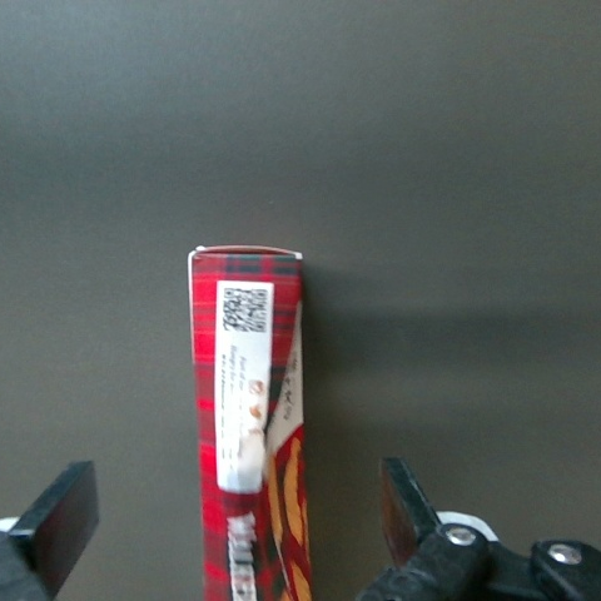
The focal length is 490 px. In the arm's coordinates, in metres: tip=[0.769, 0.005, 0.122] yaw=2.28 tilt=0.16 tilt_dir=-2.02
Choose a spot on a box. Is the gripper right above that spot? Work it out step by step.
Box: pixel (243, 287)
Going straight down, the gripper lands at: (238, 451)
Gap right in the picture ≈ 0.002 m
Gap up in the picture ≈ 0.059 m
Picture right, in the arm's axes = (cos(yaw), sin(yaw)) = (cos(2.28), sin(2.28)) = (-0.651, 0.759)
Picture up, in the arm's axes = (-sin(yaw), cos(yaw)) = (-0.759, -0.651)
Move = gap right * picture right + gap up * picture up = 0.002 * (-0.651, 0.759) + 0.059 * (-0.759, -0.651) = (-0.046, -0.037) m
Goal = tip + move = (0.769, 0.005) + (-0.046, -0.037) = (0.723, -0.032) m
Distance to move = sqrt((-0.046)^2 + (-0.037)^2) = 0.059 m
Lined up (within 0.02 m)? 0.059 >= 0.02, so no
